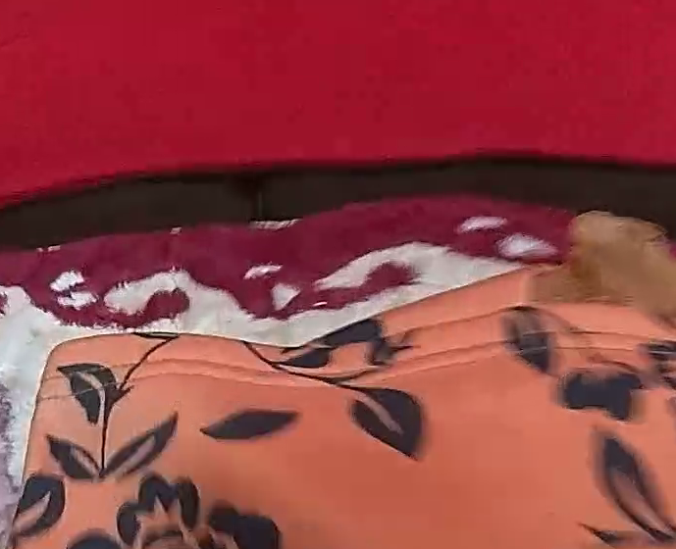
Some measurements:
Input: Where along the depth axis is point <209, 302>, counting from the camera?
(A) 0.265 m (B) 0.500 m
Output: A
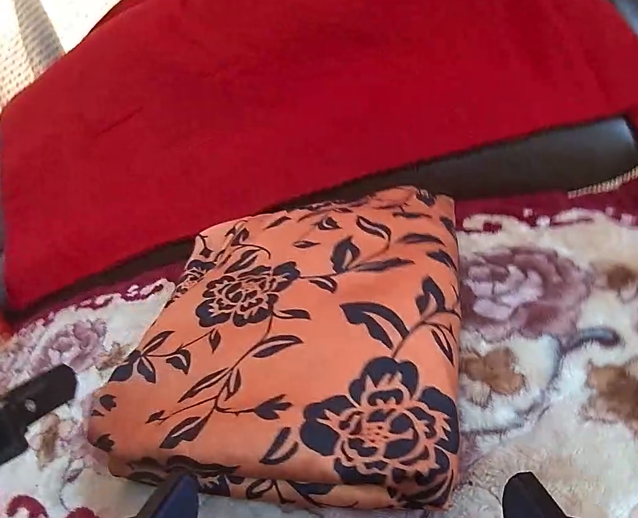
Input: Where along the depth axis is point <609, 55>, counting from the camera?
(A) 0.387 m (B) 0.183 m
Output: A
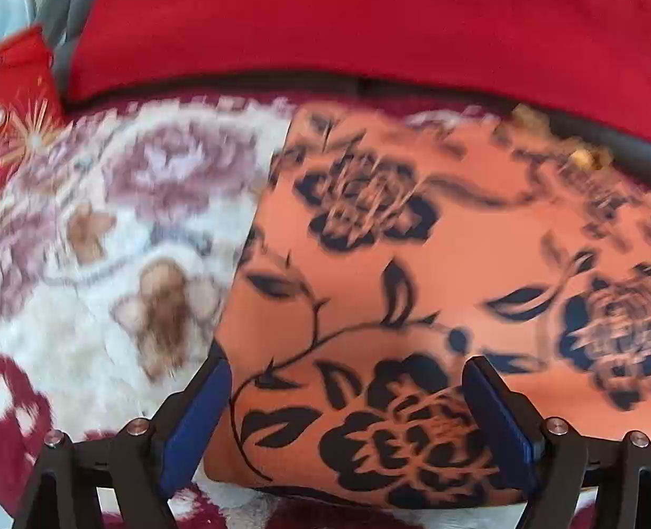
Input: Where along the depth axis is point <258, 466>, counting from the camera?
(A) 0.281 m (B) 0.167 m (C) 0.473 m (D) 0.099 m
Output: D
